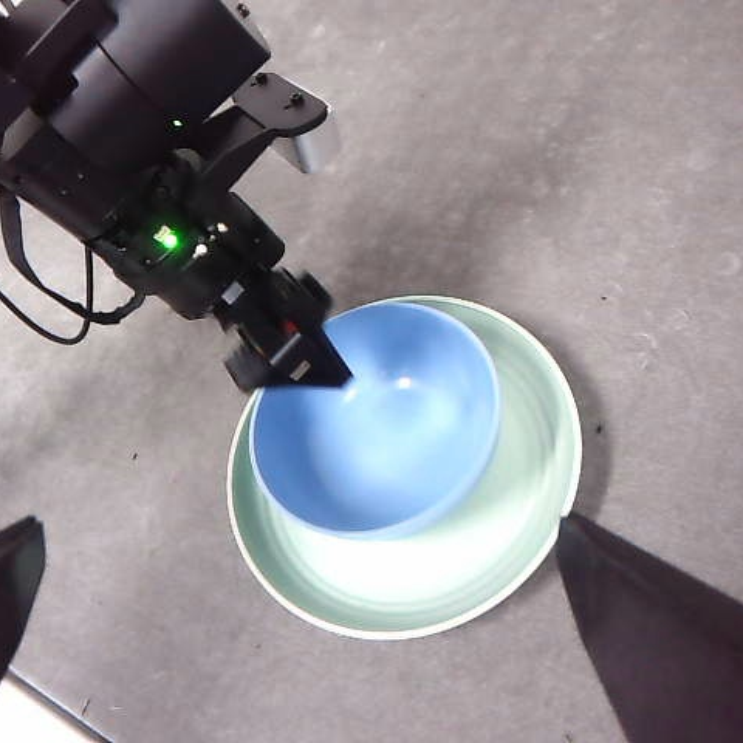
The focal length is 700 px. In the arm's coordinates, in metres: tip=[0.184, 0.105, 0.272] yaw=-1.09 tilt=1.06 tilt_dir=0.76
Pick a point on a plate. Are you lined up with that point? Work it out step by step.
Plate: at (519, 496)
Going straight down, the gripper lands at: (555, 739)
Offset right in the image ~ 0.007 m, after correcting for the viewing angle (in raw pixels, the point is left of the landing spot)
Offset up in the image ~ 0.110 m
Image right, in the arm's axes = (cos(yaw), sin(yaw)) = (cos(-1.09), sin(-1.09)) = (0.462, -0.887)
Image up, in the arm's axes = (-sin(yaw), cos(yaw)) = (0.887, 0.462)
Move = offset right * image right + offset up * image up = 0.007 * (0.462, -0.887) + 0.110 * (0.887, 0.462) = (0.101, 0.045) m
Goal = tip + move = (0.184, 0.105) + (0.101, 0.045) = (0.285, 0.150) m
Length of the move = sqrt(0.101**2 + 0.045**2) = 0.111 m
Lined up (within 0.02 m)? 0.111 >= 0.02, so no
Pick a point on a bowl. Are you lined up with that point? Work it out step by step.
Bowl: at (389, 417)
Going straight down, the gripper lands at: (555, 739)
Offset right in the image ~ -0.056 m
Offset up in the image ~ 0.169 m
Image right, in the arm's axes = (cos(yaw), sin(yaw)) = (cos(-1.09), sin(-1.09)) = (0.462, -0.887)
Image up, in the arm's axes = (-sin(yaw), cos(yaw)) = (0.887, 0.462)
Move = offset right * image right + offset up * image up = -0.056 * (0.462, -0.887) + 0.169 * (0.887, 0.462) = (0.124, 0.128) m
Goal = tip + move = (0.184, 0.105) + (0.124, 0.128) = (0.308, 0.233) m
Length of the move = sqrt(0.124**2 + 0.128**2) = 0.178 m
Lined up (within 0.02 m)? 0.178 >= 0.02, so no
